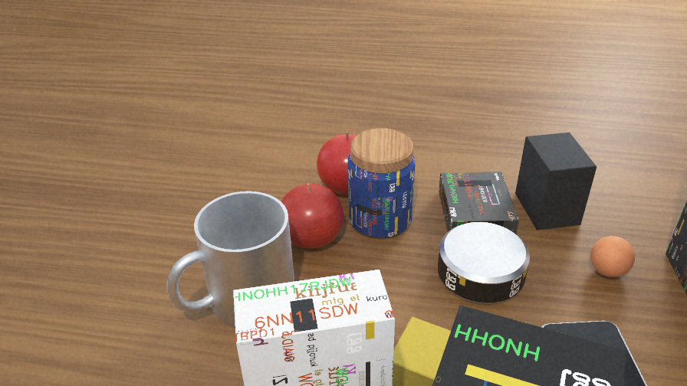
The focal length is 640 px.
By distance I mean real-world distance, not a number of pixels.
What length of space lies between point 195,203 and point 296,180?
120 millimetres

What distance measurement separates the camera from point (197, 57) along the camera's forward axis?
40.35 inches

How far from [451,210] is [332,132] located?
0.237 m

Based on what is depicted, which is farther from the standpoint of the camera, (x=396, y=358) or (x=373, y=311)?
(x=396, y=358)

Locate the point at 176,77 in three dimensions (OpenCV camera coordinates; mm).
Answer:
(-254, -176, 970)

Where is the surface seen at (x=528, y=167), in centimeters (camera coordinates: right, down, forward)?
(19.8, -2.8, 68.1)

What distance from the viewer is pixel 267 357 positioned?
1.184ft

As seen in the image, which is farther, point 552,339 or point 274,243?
point 274,243

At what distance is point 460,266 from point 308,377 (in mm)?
250

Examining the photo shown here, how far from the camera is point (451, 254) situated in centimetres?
60.1

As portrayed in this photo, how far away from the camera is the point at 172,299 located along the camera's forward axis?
0.544m

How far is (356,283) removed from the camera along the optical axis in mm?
381

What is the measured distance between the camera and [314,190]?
0.639 m

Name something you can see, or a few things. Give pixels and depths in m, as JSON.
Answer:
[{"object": "box", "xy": [554, 180], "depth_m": 0.638}, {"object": "jar", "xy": [381, 182], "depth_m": 0.621}, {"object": "mug", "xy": [236, 267], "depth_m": 0.531}, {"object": "ball", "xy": [613, 256], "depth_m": 0.598}]

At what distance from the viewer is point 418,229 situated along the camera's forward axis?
26.91 inches

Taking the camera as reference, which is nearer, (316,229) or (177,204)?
(316,229)

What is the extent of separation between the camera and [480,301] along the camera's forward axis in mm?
592

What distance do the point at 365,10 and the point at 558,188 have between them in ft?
2.098
